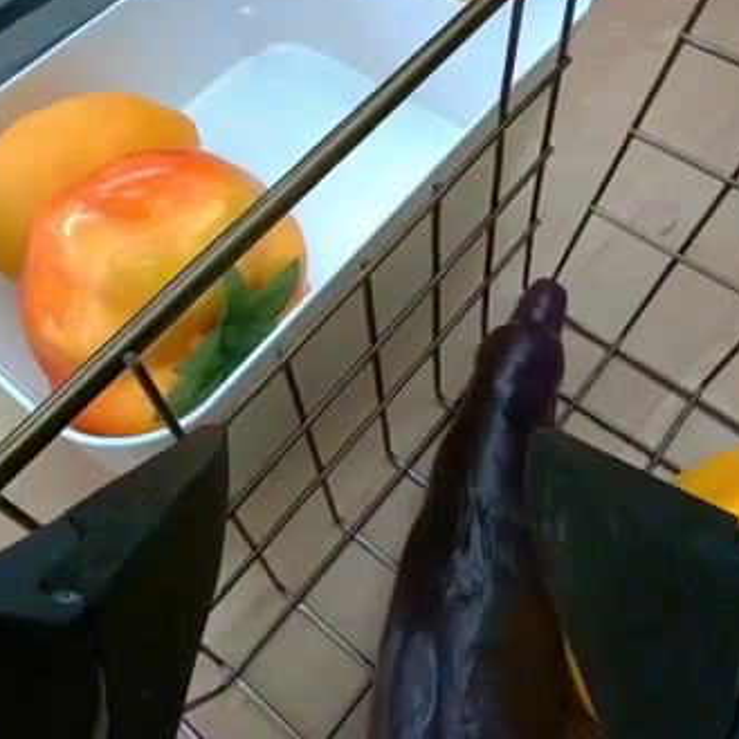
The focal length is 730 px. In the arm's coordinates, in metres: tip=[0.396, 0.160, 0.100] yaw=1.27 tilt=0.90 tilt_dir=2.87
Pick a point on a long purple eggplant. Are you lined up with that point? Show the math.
Long purple eggplant: at (486, 537)
Going straight down, the gripper lands at: (361, 614)
Error right in the picture ~ 0.025 m
Error up in the picture ~ 0.005 m
Picture right, in the arm's axes = (cos(yaw), sin(yaw)) = (cos(1.27), sin(1.27)) = (0.296, 0.955)
Picture up, in the arm's axes = (-sin(yaw), cos(yaw)) = (-0.955, 0.296)
Move = error right * picture right + error up * picture up = 0.025 * (0.296, 0.955) + 0.005 * (-0.955, 0.296) = (0.003, 0.025) m
Goal = tip + move = (0.396, 0.160) + (0.003, 0.025) = (0.399, 0.185) m
Distance to move = sqrt(0.003**2 + 0.025**2) = 0.025 m
Lined up (within 0.02 m)? 0.025 >= 0.02, so no
